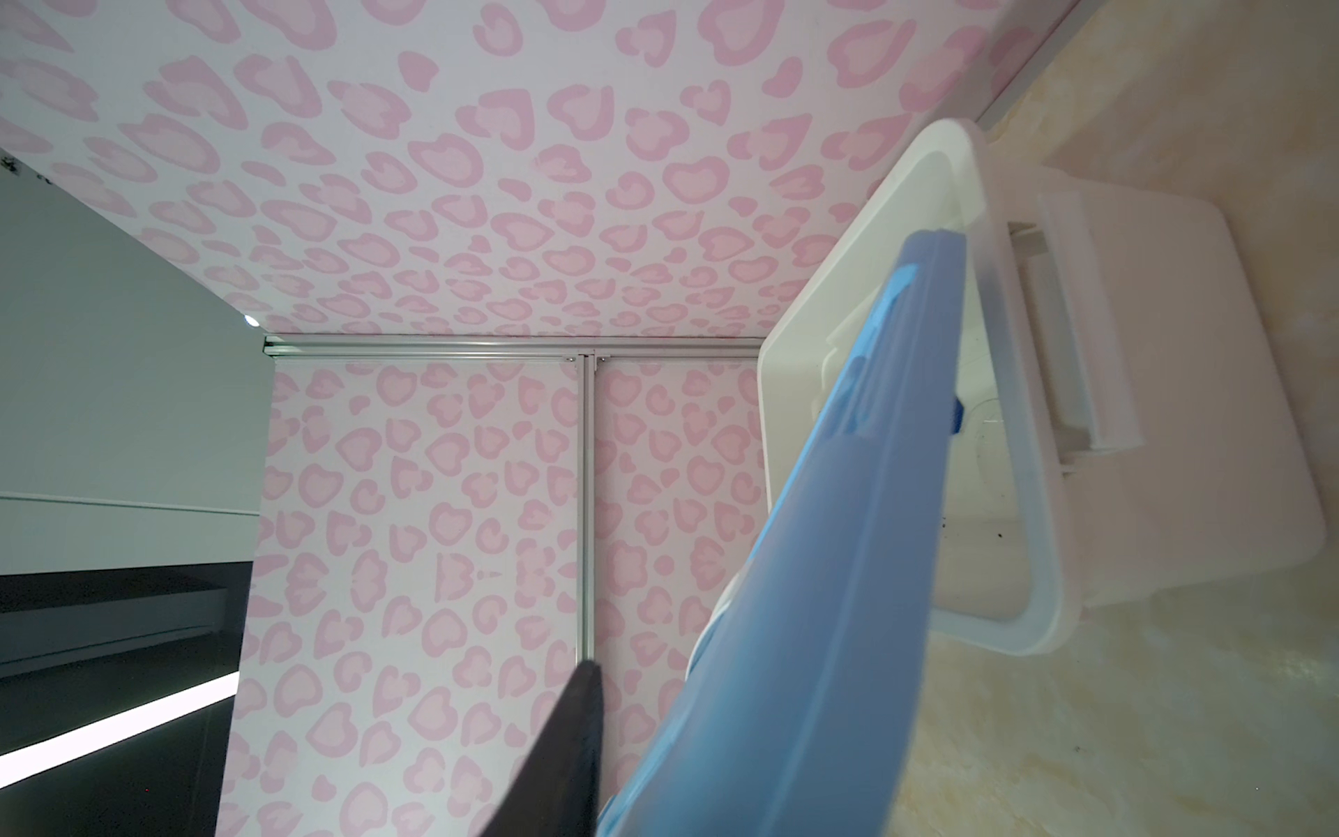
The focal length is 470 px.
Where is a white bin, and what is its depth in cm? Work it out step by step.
Pixel: (1132, 478)
Edges: (921, 133), (1081, 609)
Span in pixels = √((1081 - 921)² + (609 - 133)²) = 502 px
Physical span ≈ 21.4 cm
Distance from the camera = focal length × physical span / span in pixels = 470 × 21.4 / 502 = 20.0 cm
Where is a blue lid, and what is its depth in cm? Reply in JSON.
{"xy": [778, 748], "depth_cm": 6.5}
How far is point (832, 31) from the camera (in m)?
0.371
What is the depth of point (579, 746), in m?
0.071
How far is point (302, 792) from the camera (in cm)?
71.7
